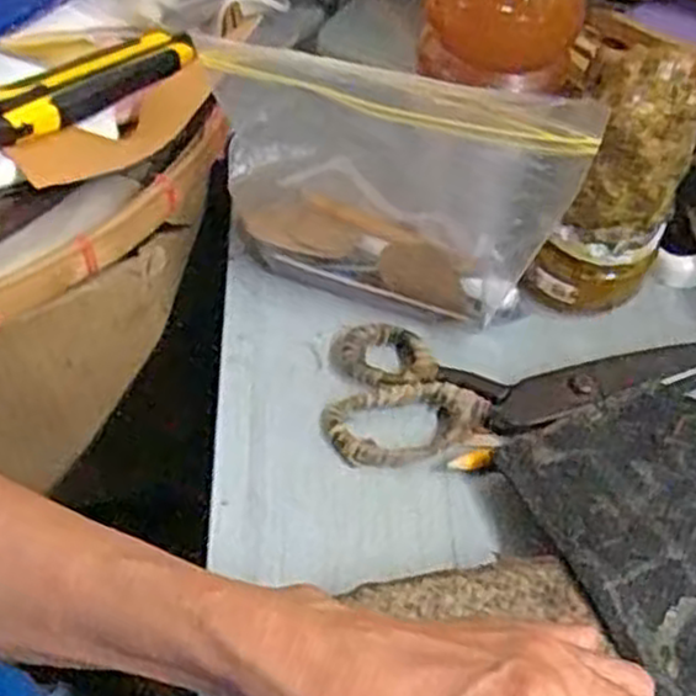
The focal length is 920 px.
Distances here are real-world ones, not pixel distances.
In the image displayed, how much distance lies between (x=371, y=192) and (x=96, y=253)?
0.443 ft

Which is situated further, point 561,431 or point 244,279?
point 244,279

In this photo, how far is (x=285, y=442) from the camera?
427 mm

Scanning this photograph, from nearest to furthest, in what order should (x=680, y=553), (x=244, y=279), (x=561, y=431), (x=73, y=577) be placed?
(x=73, y=577) → (x=680, y=553) → (x=561, y=431) → (x=244, y=279)

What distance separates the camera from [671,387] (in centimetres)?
43.5

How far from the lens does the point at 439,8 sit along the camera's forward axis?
416mm

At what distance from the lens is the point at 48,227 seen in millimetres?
420

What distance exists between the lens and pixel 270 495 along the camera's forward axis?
40.8 centimetres

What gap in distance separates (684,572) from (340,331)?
0.658 feet

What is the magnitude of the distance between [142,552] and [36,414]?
0.211 metres

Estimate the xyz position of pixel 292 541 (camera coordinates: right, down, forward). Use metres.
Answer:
(-0.024, 0.084, 0.397)

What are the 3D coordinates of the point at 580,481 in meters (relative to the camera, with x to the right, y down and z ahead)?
(0.102, 0.058, 0.395)

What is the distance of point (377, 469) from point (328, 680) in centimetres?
14.3

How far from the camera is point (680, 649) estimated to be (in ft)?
1.113

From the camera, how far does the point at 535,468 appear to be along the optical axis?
1.316 feet

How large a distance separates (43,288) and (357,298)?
0.151m

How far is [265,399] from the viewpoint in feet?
1.447

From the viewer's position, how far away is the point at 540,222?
41.3 cm

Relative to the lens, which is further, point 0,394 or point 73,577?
point 0,394

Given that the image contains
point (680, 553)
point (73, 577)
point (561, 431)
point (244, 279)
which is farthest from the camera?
point (244, 279)

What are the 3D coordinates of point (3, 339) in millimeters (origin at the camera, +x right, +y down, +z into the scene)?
(-171, -4, 464)

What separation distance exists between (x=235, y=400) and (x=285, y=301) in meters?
0.067

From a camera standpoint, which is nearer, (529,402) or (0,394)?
(529,402)
